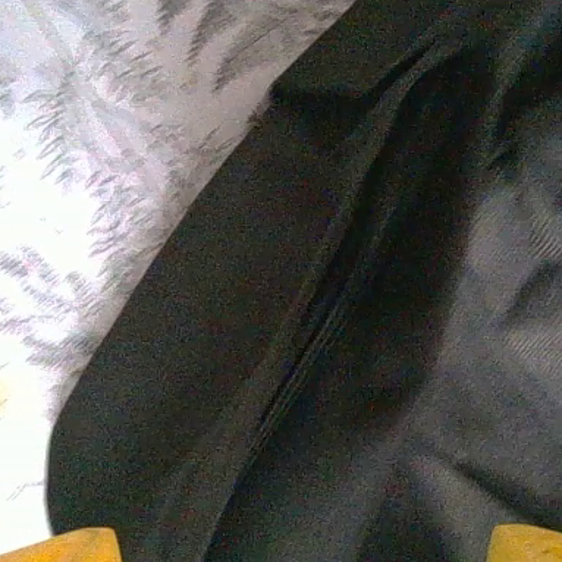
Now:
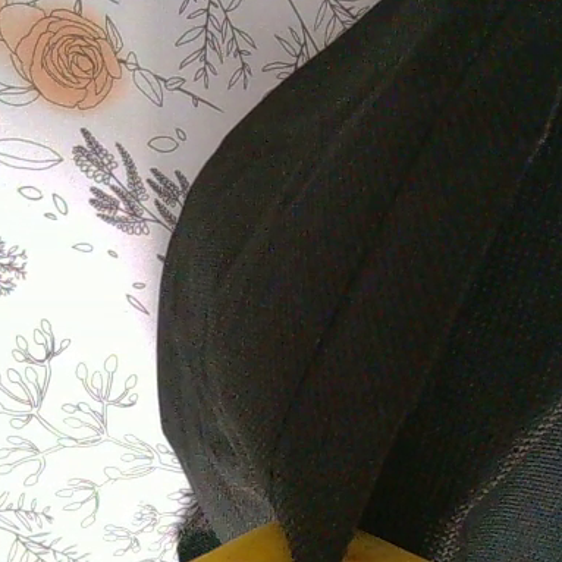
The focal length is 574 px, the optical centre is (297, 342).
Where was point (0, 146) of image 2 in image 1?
out of view
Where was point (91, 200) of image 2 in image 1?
out of view
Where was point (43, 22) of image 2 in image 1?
out of view
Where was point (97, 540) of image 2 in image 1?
out of view
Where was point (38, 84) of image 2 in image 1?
out of view
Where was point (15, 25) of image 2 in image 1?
out of view
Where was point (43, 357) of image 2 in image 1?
out of view
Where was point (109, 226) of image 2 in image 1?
out of view
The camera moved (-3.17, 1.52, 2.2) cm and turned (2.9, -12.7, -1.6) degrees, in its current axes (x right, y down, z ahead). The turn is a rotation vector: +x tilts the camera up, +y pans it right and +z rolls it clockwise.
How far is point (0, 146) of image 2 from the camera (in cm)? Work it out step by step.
Same point in image 1: out of view, so can't triangulate
Depth by eye ≈ 16.7 cm
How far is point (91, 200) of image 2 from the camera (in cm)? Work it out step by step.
Same point in image 1: out of view, so can't triangulate
Depth by eye ≈ 17.5 cm
